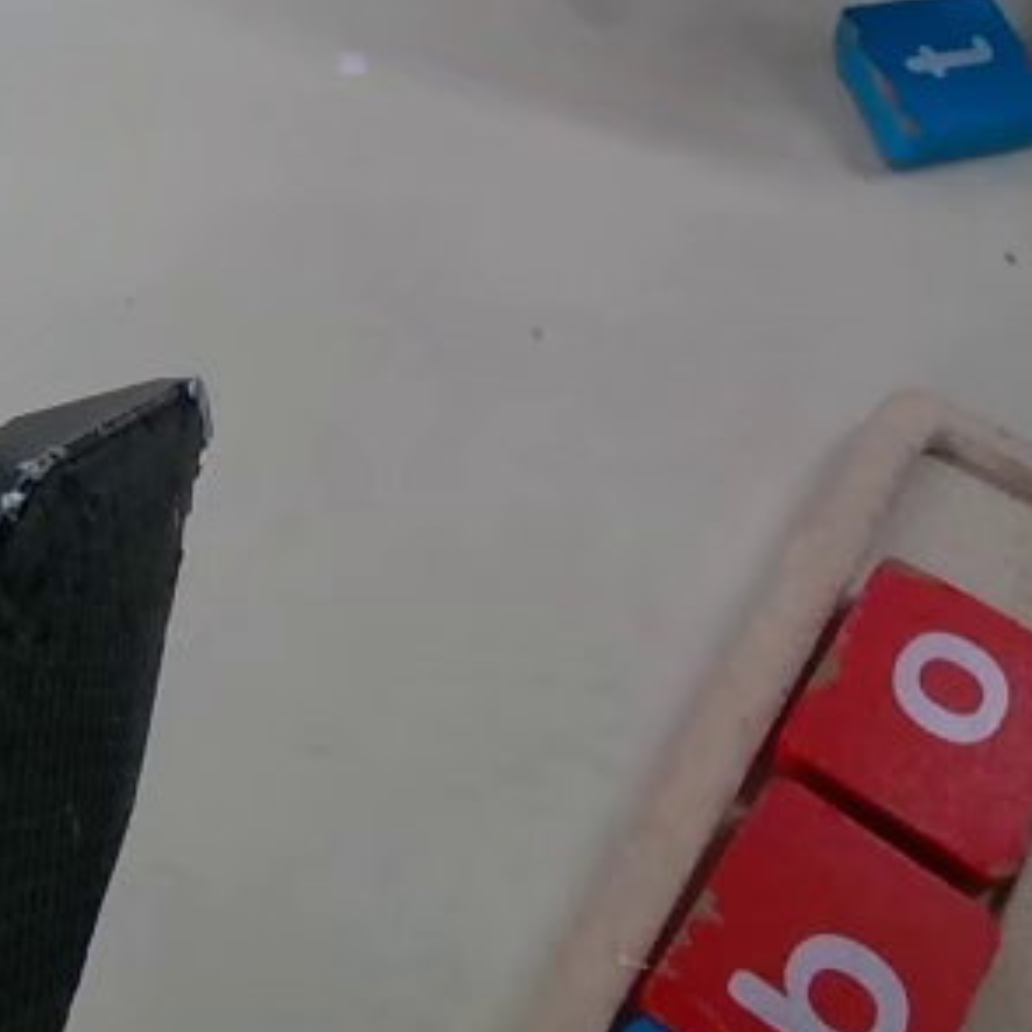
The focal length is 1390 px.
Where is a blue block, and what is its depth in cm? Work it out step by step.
Position in the image: (942, 78)
Endpoints: (850, 93), (1030, 63)
Span in pixels = sqrt((1030 - 850)^2 + (93 - 63)^2) = 182 px
Physical span: about 3.2 cm
Depth = focal length * physical span / span in pixels = 1390 * 3.2 / 182 = 24.4 cm
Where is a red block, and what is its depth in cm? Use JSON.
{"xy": [823, 963], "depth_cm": 15.1}
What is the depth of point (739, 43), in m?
0.239
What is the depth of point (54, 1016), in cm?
7.5
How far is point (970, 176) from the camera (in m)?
0.227
